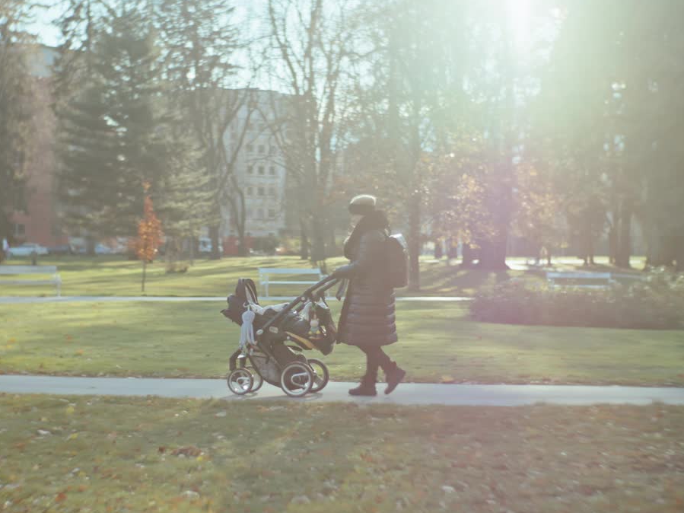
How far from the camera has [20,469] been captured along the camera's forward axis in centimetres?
576

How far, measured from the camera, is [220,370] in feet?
34.9

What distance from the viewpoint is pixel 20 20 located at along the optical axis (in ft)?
141

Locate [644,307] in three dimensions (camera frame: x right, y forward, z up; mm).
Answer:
(6446, 17858, -1082)

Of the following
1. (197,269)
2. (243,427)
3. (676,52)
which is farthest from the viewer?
(197,269)

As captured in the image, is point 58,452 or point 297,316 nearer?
point 58,452

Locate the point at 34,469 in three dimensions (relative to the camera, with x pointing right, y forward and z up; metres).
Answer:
(-2.23, 5.77, -1.55)

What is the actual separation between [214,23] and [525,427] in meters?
41.9

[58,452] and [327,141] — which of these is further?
[327,141]

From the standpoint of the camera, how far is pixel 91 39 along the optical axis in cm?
4832

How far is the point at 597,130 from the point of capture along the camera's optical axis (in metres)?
33.5

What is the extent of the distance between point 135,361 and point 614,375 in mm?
6426

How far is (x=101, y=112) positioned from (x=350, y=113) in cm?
1945

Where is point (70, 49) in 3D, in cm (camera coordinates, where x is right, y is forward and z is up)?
(-1718, 5035, 1309)

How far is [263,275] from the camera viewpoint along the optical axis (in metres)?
26.2

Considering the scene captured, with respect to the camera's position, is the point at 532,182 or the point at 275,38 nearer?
the point at 275,38

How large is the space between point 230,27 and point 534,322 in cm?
3071

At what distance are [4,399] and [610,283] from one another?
1745 centimetres

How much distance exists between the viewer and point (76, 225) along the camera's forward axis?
157 feet

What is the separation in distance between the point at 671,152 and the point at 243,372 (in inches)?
986

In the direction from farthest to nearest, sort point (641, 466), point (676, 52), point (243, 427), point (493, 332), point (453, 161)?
point (453, 161) → point (676, 52) → point (493, 332) → point (243, 427) → point (641, 466)

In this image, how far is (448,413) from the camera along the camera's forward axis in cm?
787

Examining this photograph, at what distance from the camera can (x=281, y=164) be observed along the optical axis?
40.3 metres
